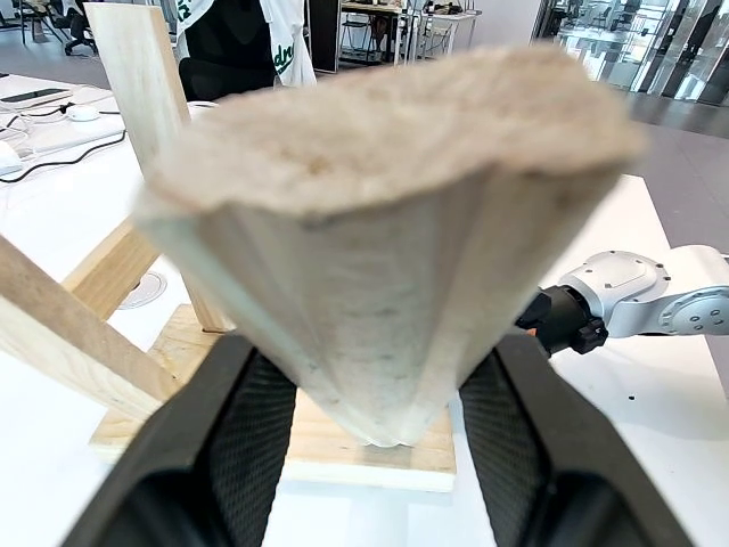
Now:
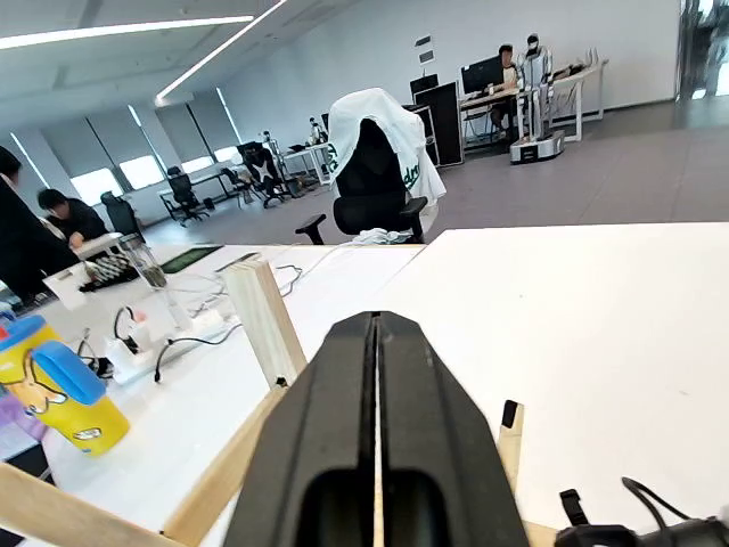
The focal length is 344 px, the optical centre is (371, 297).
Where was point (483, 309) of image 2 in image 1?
hidden
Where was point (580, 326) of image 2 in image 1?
hidden
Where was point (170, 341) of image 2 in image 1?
out of view
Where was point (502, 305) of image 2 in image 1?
hidden
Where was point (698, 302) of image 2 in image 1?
hidden
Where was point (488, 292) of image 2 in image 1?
hidden
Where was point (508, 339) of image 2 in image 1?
hidden
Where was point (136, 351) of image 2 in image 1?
out of view
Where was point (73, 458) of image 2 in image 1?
out of view
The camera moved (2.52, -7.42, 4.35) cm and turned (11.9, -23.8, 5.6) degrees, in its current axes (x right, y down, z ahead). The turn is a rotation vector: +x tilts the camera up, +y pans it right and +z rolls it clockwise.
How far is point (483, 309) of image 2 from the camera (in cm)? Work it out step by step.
Match in image 1: hidden, so can't triangulate
Depth by eye ≈ 46.8 cm
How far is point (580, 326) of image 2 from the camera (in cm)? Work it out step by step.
Match in image 1: hidden, so can't triangulate
Depth by eye ≈ 40.1 cm
